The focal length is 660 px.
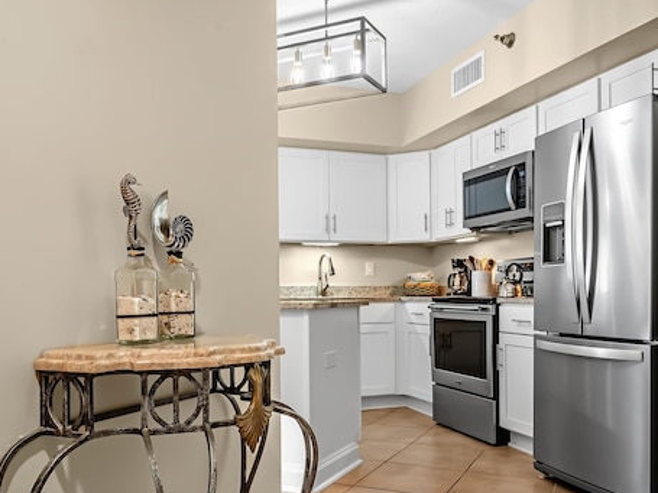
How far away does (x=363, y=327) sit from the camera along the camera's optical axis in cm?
530

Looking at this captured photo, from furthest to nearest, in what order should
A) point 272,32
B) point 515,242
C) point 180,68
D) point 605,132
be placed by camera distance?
point 515,242 → point 605,132 → point 272,32 → point 180,68

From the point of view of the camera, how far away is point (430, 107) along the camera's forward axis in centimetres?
508

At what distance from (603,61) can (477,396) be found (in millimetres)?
2096

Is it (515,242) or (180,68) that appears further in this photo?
(515,242)

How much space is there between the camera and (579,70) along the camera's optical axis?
3.57 meters

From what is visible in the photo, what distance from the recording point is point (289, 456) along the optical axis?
3231 millimetres

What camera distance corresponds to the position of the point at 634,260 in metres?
2.72

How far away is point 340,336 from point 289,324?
36 centimetres

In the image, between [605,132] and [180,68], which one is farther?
[605,132]

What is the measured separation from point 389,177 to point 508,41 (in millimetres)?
1907

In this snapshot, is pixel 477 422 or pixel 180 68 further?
pixel 477 422

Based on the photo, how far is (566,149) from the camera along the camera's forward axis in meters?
3.16

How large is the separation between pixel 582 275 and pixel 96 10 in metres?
2.33

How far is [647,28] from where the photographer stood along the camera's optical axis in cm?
299

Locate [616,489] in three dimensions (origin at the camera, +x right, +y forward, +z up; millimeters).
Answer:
(1222, 2748, -1032)

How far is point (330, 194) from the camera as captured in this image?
18.2 feet

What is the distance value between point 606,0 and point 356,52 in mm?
1299

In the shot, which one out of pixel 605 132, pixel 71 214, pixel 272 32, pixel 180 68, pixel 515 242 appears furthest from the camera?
pixel 515 242

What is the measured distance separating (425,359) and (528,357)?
1.37 metres

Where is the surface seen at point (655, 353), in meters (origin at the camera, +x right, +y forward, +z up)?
(1.33, 2.65, -0.44)

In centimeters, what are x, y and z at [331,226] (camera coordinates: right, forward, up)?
(3, 552, 17)

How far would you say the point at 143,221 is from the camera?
1535 millimetres
